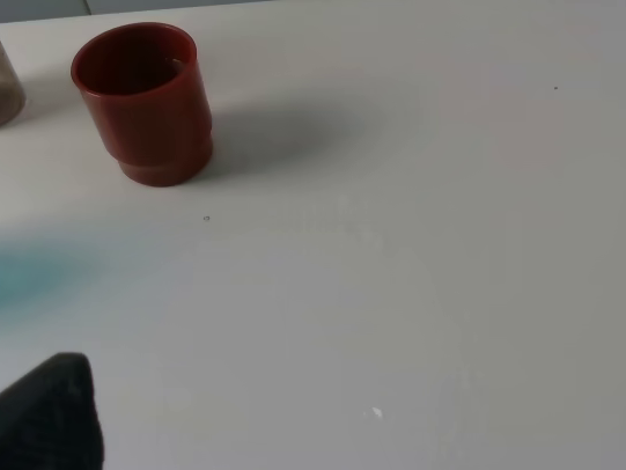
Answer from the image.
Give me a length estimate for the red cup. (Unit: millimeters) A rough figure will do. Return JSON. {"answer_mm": 113}
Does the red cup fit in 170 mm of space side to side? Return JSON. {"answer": true}
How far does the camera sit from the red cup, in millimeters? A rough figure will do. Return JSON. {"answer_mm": 502}
